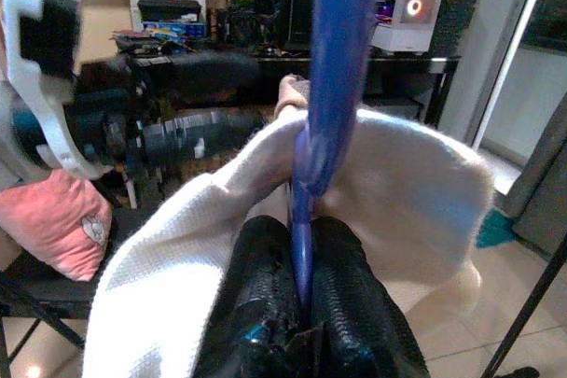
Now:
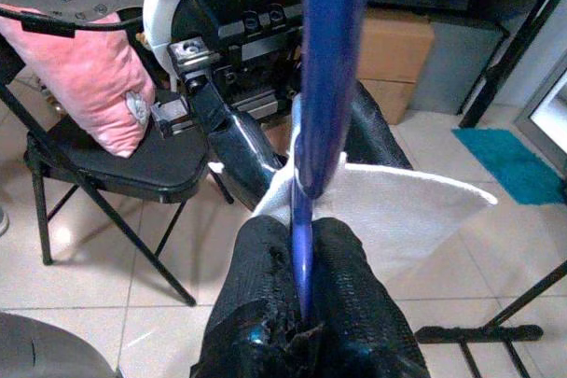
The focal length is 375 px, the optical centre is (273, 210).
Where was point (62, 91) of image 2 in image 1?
[17, 230]
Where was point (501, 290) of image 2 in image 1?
[485, 337]
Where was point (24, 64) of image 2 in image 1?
out of view
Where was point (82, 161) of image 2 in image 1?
[42, 292]
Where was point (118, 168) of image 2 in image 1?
[81, 293]
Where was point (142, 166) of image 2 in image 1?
hidden
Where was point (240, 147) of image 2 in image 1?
moved
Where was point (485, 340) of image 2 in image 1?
out of view
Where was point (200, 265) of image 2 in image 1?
hidden
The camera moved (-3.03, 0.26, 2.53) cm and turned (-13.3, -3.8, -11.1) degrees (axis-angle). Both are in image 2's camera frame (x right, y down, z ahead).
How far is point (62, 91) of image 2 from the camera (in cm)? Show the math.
Match in image 1: (17, 230)
Lens distortion: small
Without the rotation = (17, 230) rotated by (13.3, 3.8, 11.1) degrees = (54, 97)
Disparity in x = 54 - 62 = -8 px, too small to triangulate
Estimated depth ~ 70.2 cm
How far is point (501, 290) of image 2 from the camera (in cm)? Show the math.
Match in image 1: (485, 337)
Lens distortion: small
Without the rotation = (485, 337) rotated by (13.3, 3.8, 11.1) degrees = (485, 288)
Disparity in x = 485 - 501 = -16 px
Pixels from centre = 485 - 273 = 212 px
Depth = (focal length * move right - pixels from centre * move ahead) / disparity = (375 * (-3.03) - 212 * 2.53) / (-16) = (-1136.25 - 536.36) / (-16) = -1672.61 / (-16) = 104.5 cm
